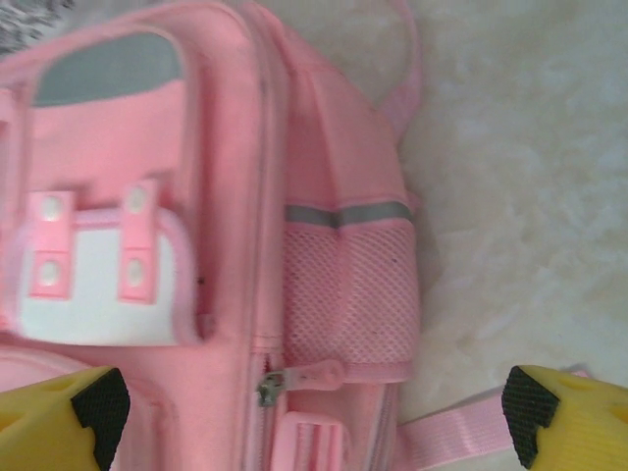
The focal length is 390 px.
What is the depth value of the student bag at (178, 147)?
The student bag at (178, 147) sits about 18.3 centimetres away.
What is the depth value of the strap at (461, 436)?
The strap at (461, 436) sits about 22.0 centimetres away.
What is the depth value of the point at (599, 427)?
The point at (599, 427) sits about 6.4 centimetres away.
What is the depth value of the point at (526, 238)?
The point at (526, 238) sits about 22.7 centimetres away.
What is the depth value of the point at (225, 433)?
The point at (225, 433) sits about 16.5 centimetres away.
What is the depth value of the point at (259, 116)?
The point at (259, 116) sits about 18.7 centimetres away.
